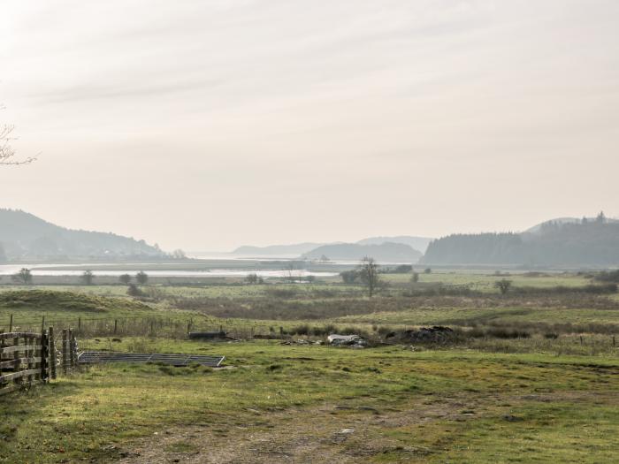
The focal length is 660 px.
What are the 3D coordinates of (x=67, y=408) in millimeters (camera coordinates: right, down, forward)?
(-9451, 6911, 25859)

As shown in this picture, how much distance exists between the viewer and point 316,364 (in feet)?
155

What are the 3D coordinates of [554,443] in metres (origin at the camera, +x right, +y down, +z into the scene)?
(9.36, 8.09, 25.34)

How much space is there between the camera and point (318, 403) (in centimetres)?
3316

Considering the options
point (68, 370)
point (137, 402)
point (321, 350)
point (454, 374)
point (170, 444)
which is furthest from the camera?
point (321, 350)

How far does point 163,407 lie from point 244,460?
7.85 meters

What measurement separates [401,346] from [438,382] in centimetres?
2100

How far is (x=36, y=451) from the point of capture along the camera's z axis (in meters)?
20.8

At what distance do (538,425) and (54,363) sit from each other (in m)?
23.6

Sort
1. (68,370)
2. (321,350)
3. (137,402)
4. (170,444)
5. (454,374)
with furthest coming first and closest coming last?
(321,350) > (454,374) > (68,370) > (137,402) > (170,444)

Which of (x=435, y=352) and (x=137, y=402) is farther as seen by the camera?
(x=435, y=352)

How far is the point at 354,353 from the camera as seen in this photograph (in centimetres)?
5612

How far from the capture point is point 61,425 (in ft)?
76.6

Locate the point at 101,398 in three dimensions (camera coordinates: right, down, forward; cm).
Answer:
(-902, 720, 2866)

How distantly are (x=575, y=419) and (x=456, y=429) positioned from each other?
6924 mm

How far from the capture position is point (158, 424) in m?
25.3

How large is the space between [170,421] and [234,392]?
7.92 meters

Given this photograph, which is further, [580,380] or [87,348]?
[87,348]

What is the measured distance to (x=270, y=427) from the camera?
2683 cm

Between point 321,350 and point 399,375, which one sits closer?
point 399,375

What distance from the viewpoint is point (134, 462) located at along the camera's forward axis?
20375 millimetres

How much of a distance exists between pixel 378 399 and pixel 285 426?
31.0 ft

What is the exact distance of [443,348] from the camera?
62750mm
